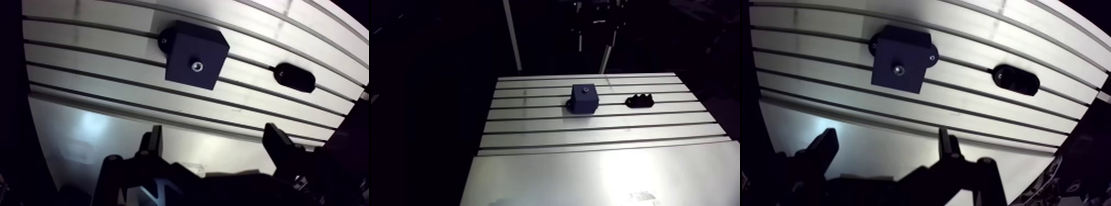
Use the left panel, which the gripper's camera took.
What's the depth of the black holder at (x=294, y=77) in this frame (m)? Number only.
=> 0.350
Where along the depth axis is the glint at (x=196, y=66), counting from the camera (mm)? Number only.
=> 289
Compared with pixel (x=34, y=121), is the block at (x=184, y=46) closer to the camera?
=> yes
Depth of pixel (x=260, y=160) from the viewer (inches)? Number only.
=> 20.4
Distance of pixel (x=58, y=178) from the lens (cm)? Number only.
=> 59.6
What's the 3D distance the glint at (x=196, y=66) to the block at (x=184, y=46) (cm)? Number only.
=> 3.3
